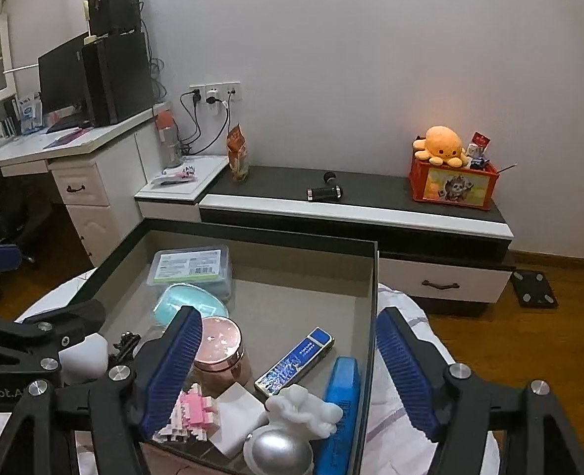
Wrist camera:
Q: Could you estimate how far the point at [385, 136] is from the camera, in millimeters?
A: 1167 mm
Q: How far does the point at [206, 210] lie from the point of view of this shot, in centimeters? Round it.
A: 110 cm
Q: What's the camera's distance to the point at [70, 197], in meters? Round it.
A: 0.99 m
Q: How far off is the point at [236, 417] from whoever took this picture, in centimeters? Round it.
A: 19 cm
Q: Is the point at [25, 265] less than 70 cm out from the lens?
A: nope
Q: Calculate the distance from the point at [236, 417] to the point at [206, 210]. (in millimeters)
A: 979 mm
